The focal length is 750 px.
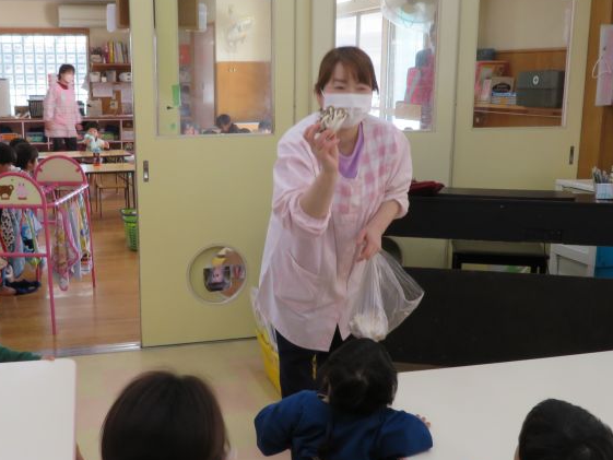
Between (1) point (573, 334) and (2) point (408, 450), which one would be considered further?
(1) point (573, 334)

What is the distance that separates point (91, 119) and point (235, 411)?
321 inches

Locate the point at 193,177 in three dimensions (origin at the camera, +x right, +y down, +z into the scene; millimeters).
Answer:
(-575, -267, 3791)

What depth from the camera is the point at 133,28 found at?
11.7 feet

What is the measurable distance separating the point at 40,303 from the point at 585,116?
3.47 metres

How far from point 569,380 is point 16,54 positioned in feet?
34.4

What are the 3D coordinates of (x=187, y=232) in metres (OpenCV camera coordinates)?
(-0.61, 0.01, 3.82)

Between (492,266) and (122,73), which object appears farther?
(122,73)

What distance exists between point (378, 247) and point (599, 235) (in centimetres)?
153

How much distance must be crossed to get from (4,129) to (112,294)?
653cm

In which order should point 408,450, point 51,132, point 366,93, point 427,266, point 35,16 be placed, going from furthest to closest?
1. point 35,16
2. point 51,132
3. point 427,266
4. point 366,93
5. point 408,450

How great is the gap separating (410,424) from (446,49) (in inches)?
109

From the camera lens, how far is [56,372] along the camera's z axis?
2.04 m

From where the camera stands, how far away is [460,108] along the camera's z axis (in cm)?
421

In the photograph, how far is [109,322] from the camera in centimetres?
427

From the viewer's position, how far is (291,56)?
3.86 m

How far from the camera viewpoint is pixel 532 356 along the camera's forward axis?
357cm

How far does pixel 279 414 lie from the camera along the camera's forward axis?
183cm

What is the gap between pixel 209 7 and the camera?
12.2ft

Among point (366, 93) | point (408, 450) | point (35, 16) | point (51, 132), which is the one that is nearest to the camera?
point (408, 450)

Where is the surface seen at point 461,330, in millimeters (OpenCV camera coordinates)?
(713, 468, 3576)

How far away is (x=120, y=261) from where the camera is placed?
18.5 ft

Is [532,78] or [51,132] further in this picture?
[51,132]
